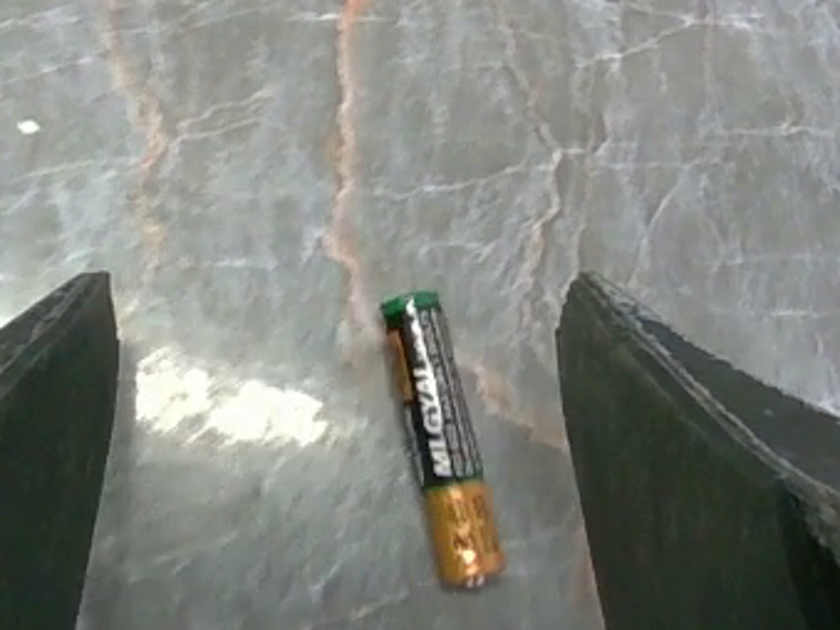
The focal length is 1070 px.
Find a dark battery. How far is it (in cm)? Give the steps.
Location: (429, 385)
Edges: (406, 296), (476, 585)
Apparent size = sqrt((476 - 406)^2 + (585 - 296)^2) = 297 px
Physical size ≈ 4.4 cm
Distance = focal length * physical size / apparent size = 1070 * 4.4 / 297 = 15.9 cm
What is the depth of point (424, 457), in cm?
16.4
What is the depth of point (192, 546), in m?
0.158
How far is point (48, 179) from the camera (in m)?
0.175
